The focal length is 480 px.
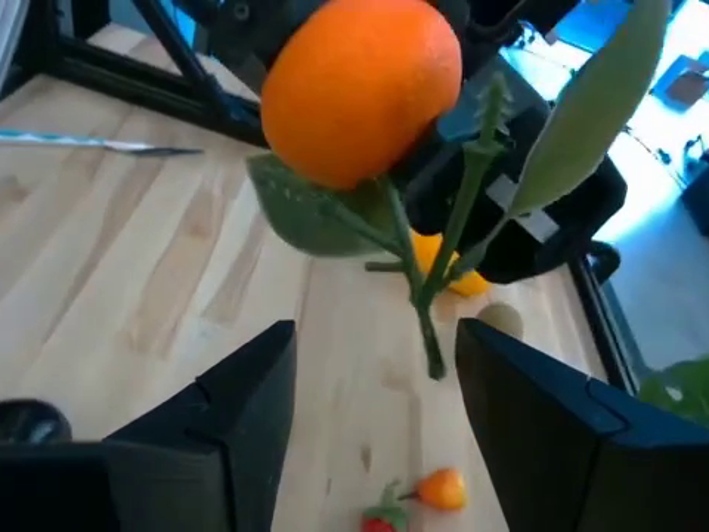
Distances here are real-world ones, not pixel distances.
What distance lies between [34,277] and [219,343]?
15.9 cm

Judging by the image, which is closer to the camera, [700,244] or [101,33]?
[101,33]

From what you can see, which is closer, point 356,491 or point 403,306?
point 356,491

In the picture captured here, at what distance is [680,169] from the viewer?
11.721 feet

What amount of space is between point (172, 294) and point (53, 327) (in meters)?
0.094

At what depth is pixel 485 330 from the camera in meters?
0.099

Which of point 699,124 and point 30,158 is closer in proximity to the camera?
point 30,158

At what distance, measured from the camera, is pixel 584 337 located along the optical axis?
0.578 m

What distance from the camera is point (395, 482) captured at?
1.232ft

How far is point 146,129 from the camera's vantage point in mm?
563

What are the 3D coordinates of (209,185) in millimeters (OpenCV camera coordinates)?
(-163, -90, 533)

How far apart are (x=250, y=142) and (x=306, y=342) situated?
0.981 ft

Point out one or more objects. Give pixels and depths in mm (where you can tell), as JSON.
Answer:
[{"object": "small orange fruit", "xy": [433, 488], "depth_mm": 364}, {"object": "kiwi", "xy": [499, 319]}]

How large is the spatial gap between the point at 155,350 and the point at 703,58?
4.703 meters

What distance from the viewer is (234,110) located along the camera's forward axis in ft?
1.982

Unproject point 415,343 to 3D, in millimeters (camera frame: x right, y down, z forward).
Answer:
(60, 77, 480)

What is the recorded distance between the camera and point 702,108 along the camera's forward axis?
3.805m

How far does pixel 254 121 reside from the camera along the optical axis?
613 millimetres
